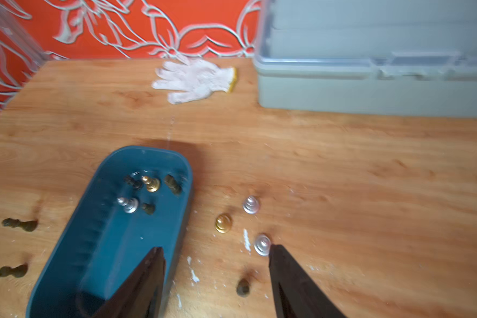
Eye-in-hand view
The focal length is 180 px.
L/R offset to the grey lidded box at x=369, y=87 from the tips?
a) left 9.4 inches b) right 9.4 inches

b

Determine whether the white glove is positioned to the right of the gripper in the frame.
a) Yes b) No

b

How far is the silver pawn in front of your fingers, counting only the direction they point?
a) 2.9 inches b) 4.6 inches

b

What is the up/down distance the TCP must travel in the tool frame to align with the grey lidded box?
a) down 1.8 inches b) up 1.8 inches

b

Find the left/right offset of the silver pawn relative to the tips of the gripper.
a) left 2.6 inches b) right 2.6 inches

b

